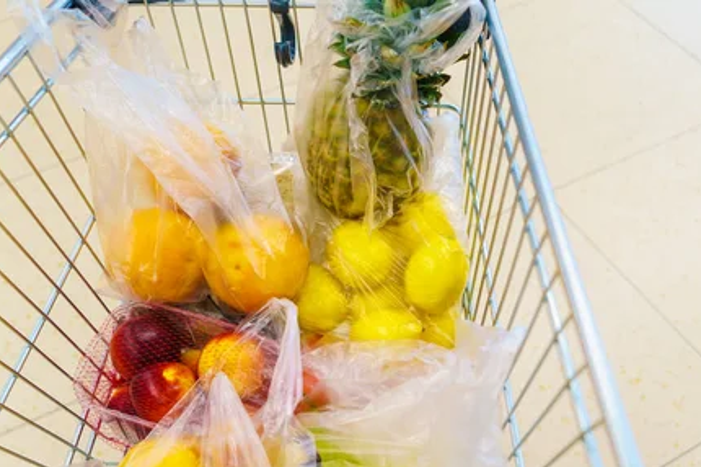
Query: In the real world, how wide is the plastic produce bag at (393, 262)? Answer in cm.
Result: 17.5 cm
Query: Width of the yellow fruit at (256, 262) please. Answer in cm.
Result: 8.8 cm
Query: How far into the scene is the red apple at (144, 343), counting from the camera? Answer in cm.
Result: 73.0 cm
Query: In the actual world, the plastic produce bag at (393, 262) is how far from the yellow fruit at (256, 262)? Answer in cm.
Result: 11.7 cm
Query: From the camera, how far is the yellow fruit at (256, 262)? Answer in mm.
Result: 715 mm
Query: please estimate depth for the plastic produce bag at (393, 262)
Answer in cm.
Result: 74.7 cm
